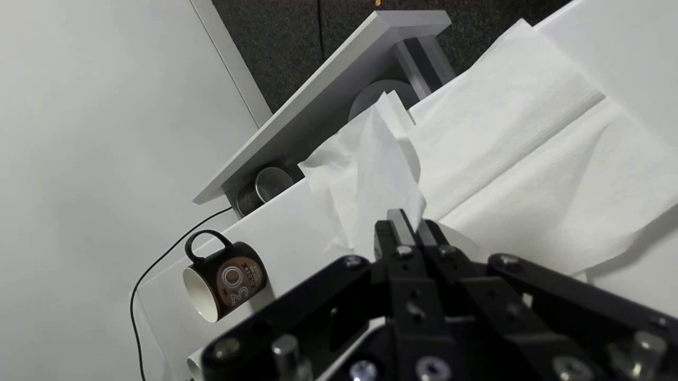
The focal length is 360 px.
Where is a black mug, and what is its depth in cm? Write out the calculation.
Location: (224, 277)
Edge pixels: (187, 290), (249, 246)
Apparent size = √((249 − 187)² + (290 − 246)²) = 76 px
Physical size ≈ 11.1 cm
Distance from the camera = focal length × physical size ÷ apparent size = 360 × 11.1 ÷ 76 = 52.6 cm
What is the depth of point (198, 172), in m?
1.461
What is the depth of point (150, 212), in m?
1.283
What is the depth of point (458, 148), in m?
0.283
